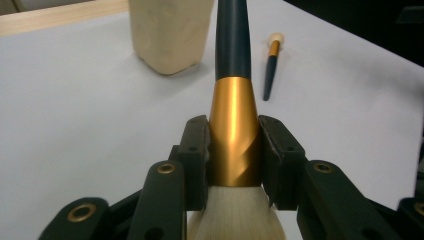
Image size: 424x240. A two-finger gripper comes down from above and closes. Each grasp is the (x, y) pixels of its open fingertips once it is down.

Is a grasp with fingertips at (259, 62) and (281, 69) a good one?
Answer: Yes

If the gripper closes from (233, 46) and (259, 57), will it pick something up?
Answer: No

